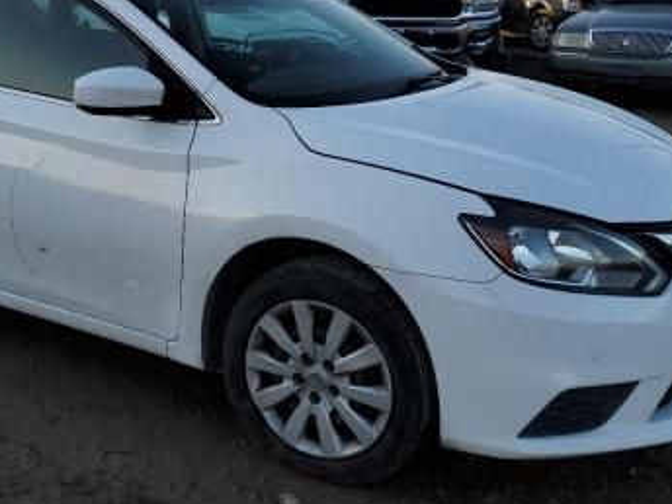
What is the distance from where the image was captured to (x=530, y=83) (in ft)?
14.5

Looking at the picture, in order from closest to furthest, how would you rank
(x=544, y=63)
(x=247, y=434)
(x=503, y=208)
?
(x=503, y=208) < (x=247, y=434) < (x=544, y=63)

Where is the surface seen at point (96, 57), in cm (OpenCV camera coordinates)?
(-85, -70, 359)

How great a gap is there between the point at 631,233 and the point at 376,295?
75cm

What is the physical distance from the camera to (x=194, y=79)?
3.37 metres

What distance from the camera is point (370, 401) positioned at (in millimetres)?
3156

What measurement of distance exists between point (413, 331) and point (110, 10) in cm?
158

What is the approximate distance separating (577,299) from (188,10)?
176cm

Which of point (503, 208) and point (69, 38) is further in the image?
point (69, 38)

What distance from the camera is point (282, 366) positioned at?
130 inches

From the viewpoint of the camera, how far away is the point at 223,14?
12.6 ft

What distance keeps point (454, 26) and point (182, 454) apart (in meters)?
8.40

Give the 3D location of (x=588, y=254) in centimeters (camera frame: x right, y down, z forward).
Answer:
(70, 1, 297)

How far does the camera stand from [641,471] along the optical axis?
3509 millimetres

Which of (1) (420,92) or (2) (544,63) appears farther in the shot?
(2) (544,63)

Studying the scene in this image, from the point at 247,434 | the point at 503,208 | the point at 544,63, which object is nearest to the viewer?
the point at 503,208

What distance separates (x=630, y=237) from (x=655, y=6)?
8982mm

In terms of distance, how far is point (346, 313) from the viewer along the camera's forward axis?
3.10 metres

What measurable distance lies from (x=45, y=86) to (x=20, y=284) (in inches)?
29.3

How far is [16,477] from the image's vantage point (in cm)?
329

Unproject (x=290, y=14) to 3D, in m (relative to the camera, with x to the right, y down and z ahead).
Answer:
(-0.18, -0.96, 4.10)

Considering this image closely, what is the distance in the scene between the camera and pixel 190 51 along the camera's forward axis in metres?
3.46

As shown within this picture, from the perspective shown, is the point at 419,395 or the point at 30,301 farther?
the point at 30,301
